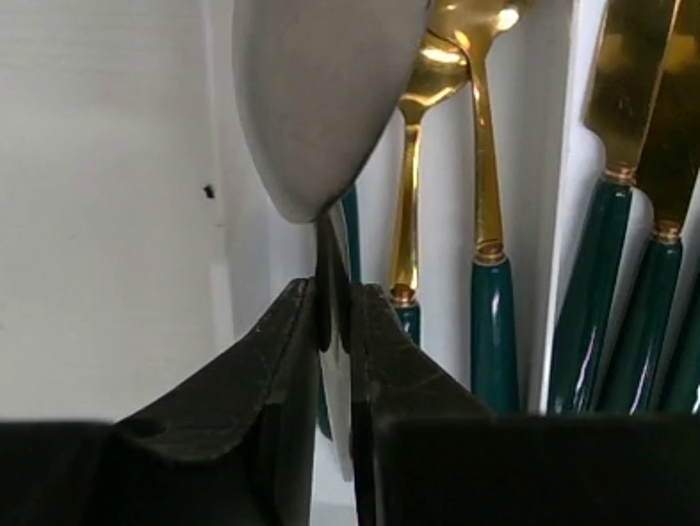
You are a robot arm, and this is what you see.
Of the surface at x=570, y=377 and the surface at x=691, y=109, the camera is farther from the surface at x=570, y=377.
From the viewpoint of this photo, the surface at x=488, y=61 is seventeen centimetres away.
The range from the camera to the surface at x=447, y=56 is seventeen centimetres.
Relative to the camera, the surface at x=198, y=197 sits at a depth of twenty-one centimetres.
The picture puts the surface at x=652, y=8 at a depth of sixteen centimetres.
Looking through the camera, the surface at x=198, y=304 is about twenty-two centimetres away.
